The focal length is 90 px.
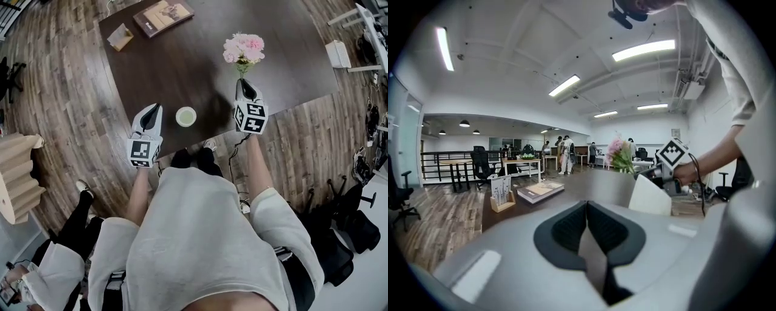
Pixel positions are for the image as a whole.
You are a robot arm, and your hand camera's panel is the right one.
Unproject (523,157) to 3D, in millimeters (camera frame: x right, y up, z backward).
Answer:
(-1609, -41, -2150)

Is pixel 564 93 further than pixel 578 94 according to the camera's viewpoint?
Yes

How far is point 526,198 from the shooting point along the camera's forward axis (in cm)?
37.5

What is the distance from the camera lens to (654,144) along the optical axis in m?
3.944

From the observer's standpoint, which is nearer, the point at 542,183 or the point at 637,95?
the point at 542,183

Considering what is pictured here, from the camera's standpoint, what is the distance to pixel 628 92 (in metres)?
3.020

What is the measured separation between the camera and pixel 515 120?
2750 mm

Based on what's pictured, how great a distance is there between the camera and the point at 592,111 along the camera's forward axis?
15.205 ft

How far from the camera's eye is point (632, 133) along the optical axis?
4549 mm

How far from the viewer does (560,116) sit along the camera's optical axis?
4.179 m

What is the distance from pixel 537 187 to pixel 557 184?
131 millimetres

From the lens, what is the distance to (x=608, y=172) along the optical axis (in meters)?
1.071

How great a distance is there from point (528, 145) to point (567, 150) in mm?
1536

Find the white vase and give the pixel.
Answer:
[650, 195]

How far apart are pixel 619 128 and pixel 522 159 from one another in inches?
190.77

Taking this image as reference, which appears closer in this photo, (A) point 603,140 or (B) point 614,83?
(B) point 614,83

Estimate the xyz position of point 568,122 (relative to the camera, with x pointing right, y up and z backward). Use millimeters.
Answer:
(-840, 1697, -4575)

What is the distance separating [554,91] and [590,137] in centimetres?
405.3
